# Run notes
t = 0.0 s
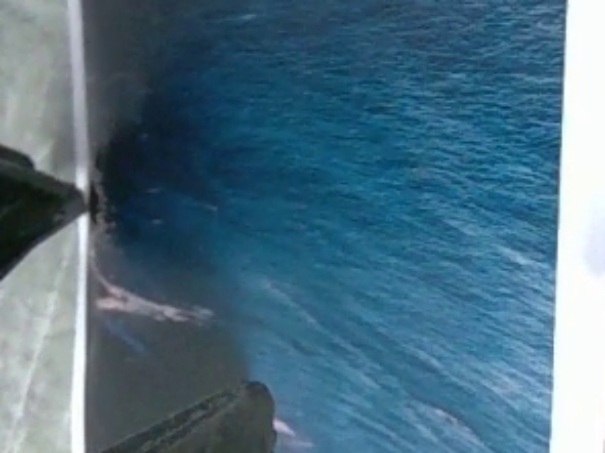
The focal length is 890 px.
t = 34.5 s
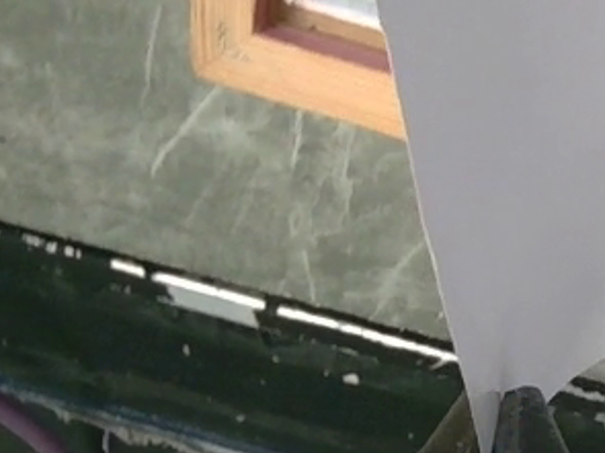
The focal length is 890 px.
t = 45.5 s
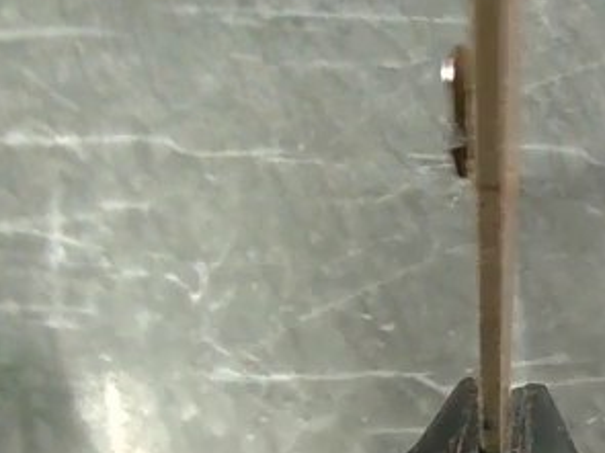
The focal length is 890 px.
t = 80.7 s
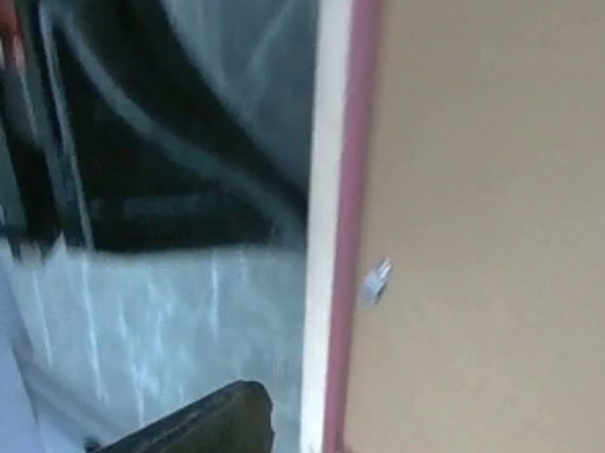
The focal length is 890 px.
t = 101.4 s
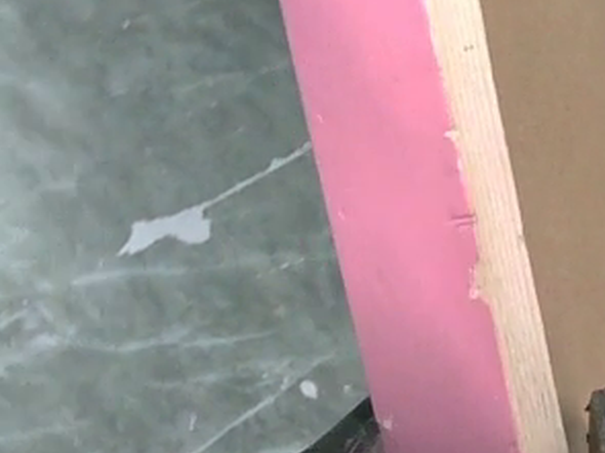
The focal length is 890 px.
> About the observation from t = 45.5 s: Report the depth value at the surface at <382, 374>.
Roughly 0.458 m from the viewpoint.
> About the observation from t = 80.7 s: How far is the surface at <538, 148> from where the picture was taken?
That's 0.256 m.
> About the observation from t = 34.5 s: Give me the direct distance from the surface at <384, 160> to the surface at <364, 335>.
Roughly 0.057 m in a straight line.
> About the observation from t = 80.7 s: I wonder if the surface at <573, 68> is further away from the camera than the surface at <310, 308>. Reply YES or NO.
NO
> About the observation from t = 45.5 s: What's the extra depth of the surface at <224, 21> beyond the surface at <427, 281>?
That's about 0.116 m.
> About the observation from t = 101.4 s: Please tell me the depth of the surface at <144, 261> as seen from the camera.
0.369 m, roughly.
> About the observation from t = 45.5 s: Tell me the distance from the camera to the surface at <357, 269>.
It's 0.489 m away.
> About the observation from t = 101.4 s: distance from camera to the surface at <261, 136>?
It's about 0.370 m away.
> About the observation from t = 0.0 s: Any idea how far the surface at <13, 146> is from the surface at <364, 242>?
I get 0.251 m.
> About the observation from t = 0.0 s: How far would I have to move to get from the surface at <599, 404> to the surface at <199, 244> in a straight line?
Best guess: 0.176 m.
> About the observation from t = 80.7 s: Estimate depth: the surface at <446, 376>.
Somewhere near 0.324 m.
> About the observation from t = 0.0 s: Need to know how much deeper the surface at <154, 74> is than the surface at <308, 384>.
I'd say 0.056 m.
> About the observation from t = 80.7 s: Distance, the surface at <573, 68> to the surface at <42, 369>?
0.612 m or so.
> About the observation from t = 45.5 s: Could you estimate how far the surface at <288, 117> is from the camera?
Approximately 0.547 m.
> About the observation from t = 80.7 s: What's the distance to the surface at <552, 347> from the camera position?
About 0.275 m from the camera.
